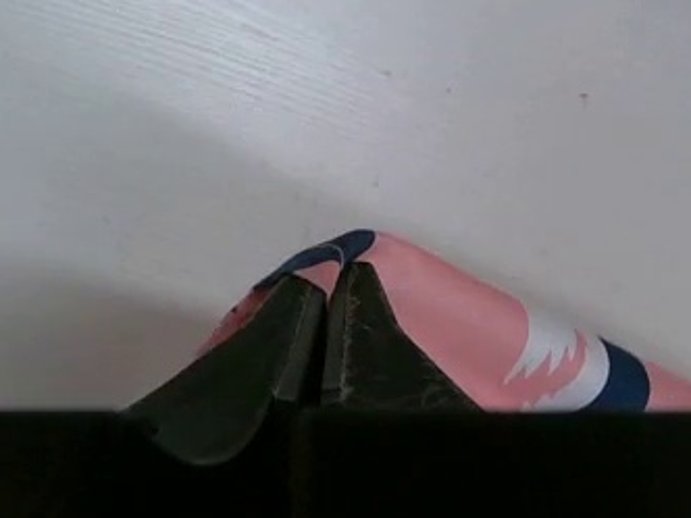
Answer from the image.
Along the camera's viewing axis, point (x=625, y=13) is 0.472m out.
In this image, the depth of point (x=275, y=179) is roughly 0.424m.
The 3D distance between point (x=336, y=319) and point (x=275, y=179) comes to 0.317m.
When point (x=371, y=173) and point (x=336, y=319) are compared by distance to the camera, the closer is point (x=336, y=319).
